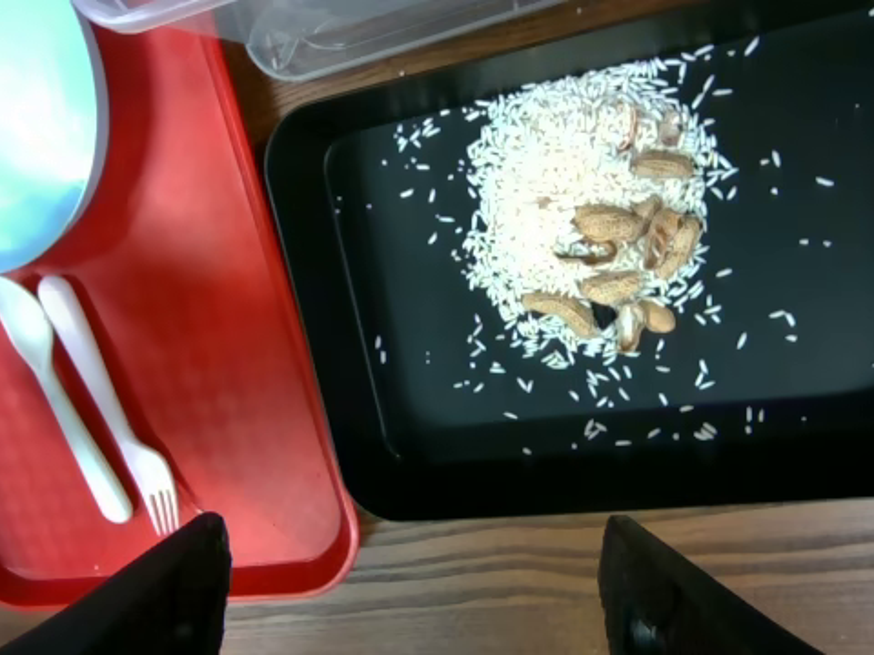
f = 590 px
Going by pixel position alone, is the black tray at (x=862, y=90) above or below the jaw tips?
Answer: above
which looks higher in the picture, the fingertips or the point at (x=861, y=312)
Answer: the point at (x=861, y=312)
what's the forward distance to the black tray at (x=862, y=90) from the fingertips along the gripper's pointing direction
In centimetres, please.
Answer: 16.5 centimetres
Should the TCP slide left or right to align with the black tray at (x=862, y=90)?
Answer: right
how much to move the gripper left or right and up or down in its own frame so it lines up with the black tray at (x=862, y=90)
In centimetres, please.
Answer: right: 16.7 centimetres, up: 6.1 centimetres
